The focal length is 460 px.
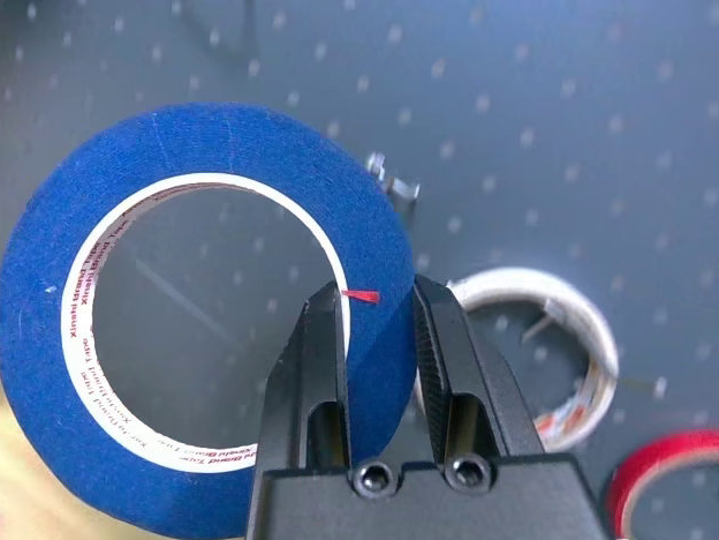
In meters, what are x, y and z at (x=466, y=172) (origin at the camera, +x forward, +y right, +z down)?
(0.242, 0.057, -0.052)

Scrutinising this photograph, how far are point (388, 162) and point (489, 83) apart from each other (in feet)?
0.209

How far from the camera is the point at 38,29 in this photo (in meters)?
0.269

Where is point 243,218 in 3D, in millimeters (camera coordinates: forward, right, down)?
(282, -72, -32)

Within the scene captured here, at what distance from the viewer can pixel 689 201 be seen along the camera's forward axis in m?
0.221

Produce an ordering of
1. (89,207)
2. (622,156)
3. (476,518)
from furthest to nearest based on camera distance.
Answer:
(622,156) > (89,207) > (476,518)

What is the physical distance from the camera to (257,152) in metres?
0.113

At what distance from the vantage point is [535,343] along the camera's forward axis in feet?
0.842

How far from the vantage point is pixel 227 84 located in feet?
0.835

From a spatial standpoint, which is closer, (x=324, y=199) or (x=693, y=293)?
(x=324, y=199)

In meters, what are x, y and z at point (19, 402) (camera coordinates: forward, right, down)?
(0.117, -0.090, 0.035)

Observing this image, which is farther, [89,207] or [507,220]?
[507,220]

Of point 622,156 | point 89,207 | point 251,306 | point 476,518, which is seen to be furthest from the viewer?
point 251,306

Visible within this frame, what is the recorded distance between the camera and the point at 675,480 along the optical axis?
24.8cm

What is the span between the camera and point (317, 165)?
0.376ft

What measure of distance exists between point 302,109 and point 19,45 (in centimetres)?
19.0

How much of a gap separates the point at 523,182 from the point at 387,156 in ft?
0.240

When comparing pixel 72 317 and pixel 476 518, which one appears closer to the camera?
pixel 476 518

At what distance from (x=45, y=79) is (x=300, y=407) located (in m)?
0.308

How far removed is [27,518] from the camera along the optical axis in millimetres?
254

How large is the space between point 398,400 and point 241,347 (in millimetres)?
215

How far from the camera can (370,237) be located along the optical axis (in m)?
0.117
